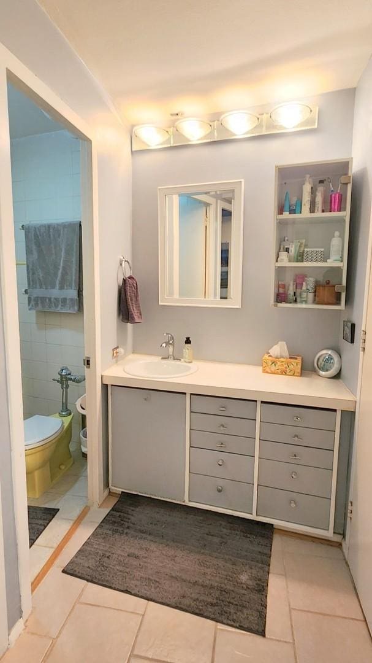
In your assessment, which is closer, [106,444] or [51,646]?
[51,646]

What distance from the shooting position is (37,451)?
6.73 ft

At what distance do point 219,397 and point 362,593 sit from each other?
40.9 inches

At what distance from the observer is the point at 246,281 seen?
220 centimetres

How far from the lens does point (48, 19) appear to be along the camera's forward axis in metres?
1.36

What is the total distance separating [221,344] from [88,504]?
1.30m

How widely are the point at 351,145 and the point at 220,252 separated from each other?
3.09 feet

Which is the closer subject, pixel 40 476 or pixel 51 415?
pixel 40 476

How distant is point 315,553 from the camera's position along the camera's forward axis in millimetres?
1734

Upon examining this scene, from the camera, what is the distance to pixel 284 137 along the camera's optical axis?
202cm

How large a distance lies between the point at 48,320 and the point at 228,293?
145 centimetres

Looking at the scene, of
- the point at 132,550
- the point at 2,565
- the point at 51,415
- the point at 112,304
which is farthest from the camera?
the point at 51,415

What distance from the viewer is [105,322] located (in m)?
2.02

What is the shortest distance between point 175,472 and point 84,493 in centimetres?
66

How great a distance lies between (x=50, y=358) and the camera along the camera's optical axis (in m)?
2.71

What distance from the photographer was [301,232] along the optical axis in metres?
2.00

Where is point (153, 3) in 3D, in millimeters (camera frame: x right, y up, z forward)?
(-127, 1280, 1318)

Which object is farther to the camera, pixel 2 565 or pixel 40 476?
pixel 40 476

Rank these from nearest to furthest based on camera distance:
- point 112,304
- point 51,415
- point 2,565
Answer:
point 2,565 → point 112,304 → point 51,415

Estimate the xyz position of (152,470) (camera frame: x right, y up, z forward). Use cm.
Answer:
(-20, -84, 203)

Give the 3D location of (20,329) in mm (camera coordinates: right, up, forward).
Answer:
(-1347, 17, 2746)

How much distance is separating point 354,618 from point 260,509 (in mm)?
587

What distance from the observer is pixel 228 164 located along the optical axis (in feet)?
7.02
